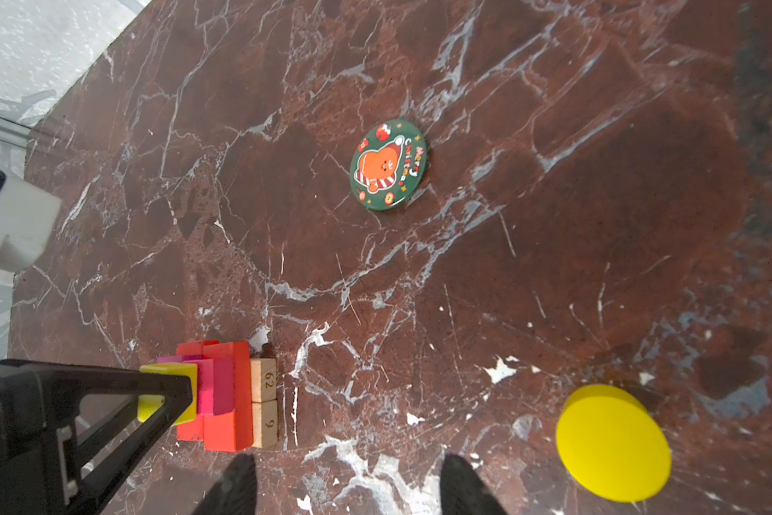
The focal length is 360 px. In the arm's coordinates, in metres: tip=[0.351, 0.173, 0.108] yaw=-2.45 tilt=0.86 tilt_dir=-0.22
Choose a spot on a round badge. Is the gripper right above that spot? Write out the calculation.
Round badge: at (390, 159)
Going straight down, the gripper lands at: (457, 409)
Offset right in the image ≈ -0.027 m
Offset up in the image ≈ 0.123 m
Image right, in the arm's axes = (cos(yaw), sin(yaw)) = (cos(-2.45), sin(-2.45)) = (-0.770, -0.638)
Image up, in the arm's axes = (-sin(yaw), cos(yaw)) = (0.638, -0.770)
Move = offset right · image right + offset up · image up = -0.027 · (-0.770, -0.638) + 0.123 · (0.638, -0.770) = (0.099, -0.077) m
Target = tip + move = (0.351, 0.173) + (0.099, -0.077) = (0.450, 0.096) m
Distance to move = √(0.099² + (-0.077)²) = 0.125 m
Lined up (within 0.02 m)? 0.125 ≥ 0.02, so no
